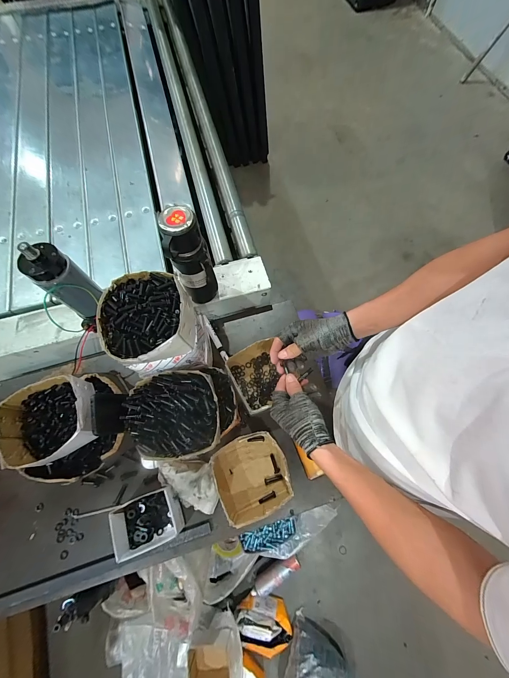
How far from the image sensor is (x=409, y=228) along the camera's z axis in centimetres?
173.9

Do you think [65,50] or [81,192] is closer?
[81,192]

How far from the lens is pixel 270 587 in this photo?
3.175ft

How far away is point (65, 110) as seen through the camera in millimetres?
875

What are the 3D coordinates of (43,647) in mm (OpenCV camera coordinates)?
(-837, 1221, 1040)

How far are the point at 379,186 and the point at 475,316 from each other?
187.8 cm

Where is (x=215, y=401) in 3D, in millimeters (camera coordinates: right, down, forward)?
(-71, 115, 478)

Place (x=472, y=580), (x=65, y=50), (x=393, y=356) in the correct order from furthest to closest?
(x=65, y=50), (x=393, y=356), (x=472, y=580)

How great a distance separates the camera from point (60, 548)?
53.9 cm

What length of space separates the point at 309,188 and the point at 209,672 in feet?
7.493

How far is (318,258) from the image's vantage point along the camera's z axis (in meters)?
1.644

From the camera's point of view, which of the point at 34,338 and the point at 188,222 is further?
the point at 34,338

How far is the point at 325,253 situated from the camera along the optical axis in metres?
1.660

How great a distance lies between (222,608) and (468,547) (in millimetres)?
1052

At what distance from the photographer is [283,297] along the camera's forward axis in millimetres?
1406

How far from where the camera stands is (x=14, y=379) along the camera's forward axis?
2.140 ft

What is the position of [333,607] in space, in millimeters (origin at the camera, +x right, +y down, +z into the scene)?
(294, 996, 974)

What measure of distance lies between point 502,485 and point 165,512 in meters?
0.573

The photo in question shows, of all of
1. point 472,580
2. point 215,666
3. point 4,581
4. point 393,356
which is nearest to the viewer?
point 472,580

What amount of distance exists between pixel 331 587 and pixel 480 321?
1.210 m

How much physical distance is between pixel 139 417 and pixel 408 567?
429 mm

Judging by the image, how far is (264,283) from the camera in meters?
0.666

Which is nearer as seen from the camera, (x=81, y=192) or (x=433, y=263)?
(x=433, y=263)
